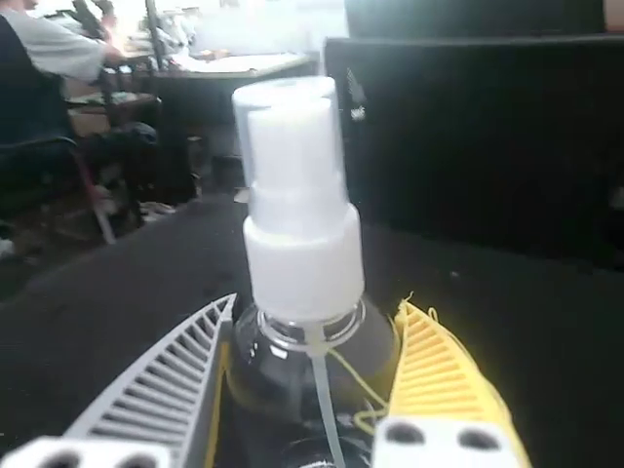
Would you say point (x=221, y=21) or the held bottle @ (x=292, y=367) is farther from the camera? point (x=221, y=21)
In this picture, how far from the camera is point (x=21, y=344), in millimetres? 352 millimetres
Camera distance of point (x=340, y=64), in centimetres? 57.8 centimetres
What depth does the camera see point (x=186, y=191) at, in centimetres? 238.9 centimetres
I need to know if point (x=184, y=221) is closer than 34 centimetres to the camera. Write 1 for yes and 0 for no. 0
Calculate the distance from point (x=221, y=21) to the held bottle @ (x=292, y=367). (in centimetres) 275.4 centimetres
